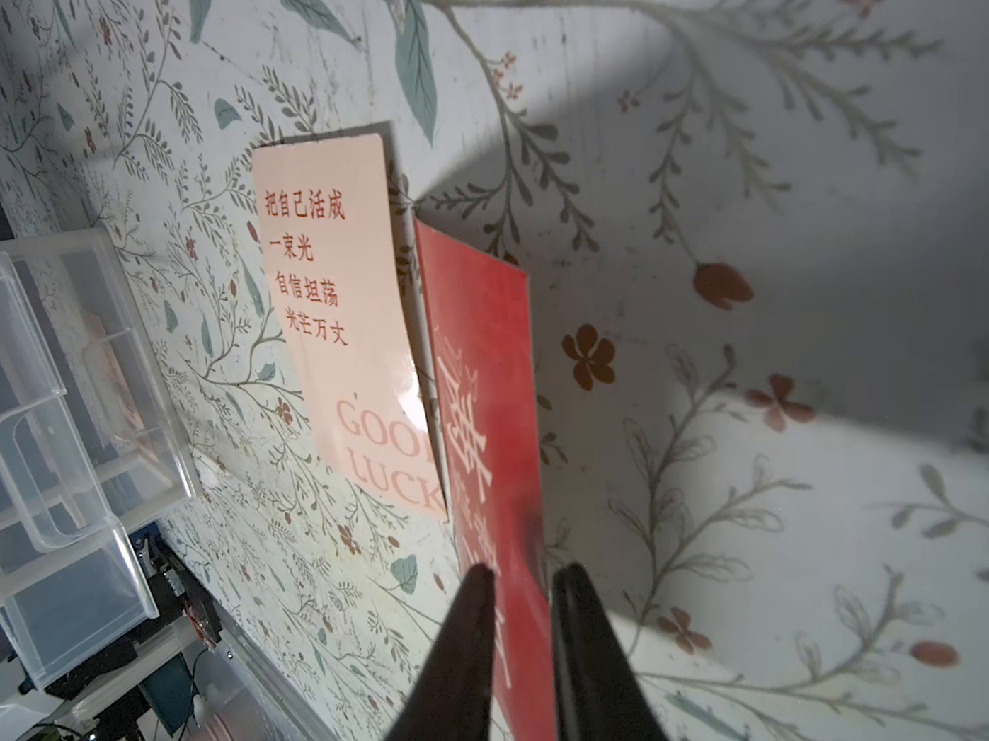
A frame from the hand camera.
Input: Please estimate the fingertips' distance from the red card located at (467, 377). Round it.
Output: About 5 centimetres
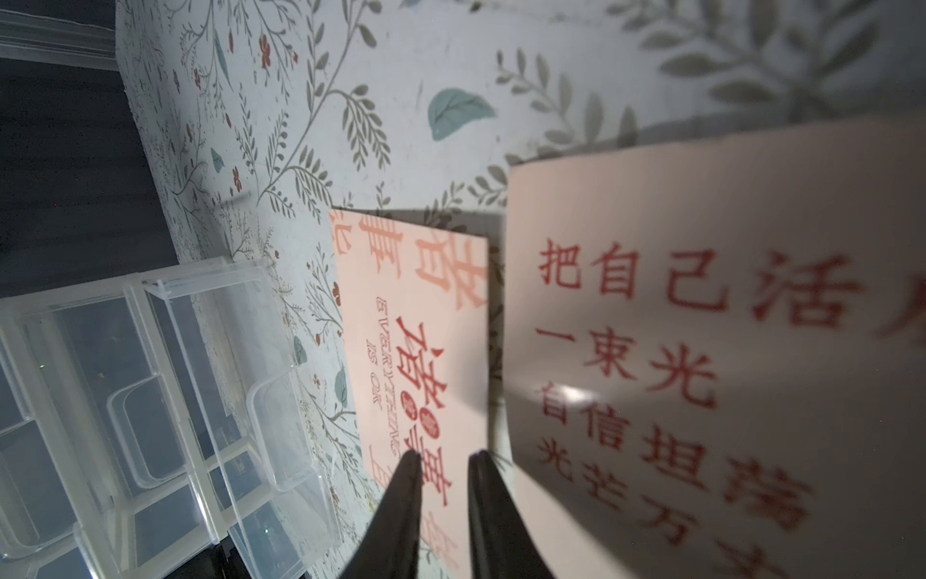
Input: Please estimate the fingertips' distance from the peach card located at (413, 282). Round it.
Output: About 6 centimetres
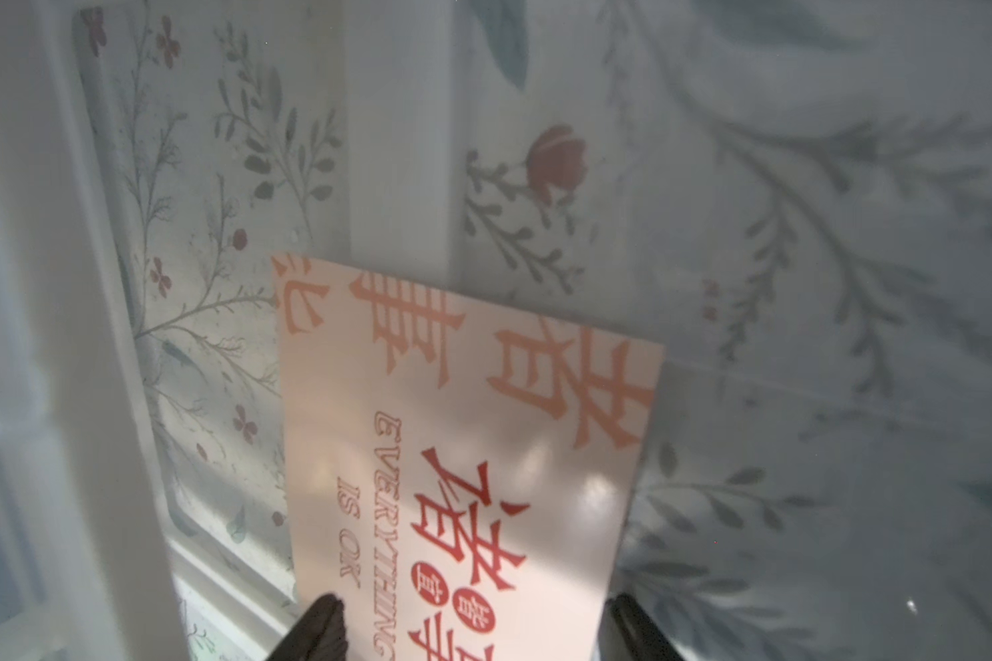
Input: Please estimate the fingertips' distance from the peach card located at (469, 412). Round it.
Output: About 4 centimetres
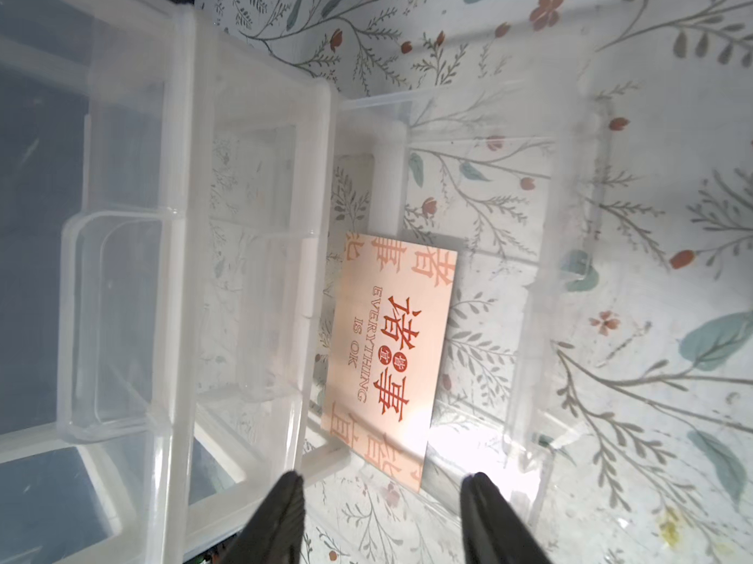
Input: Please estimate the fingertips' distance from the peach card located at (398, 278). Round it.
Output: About 16 centimetres
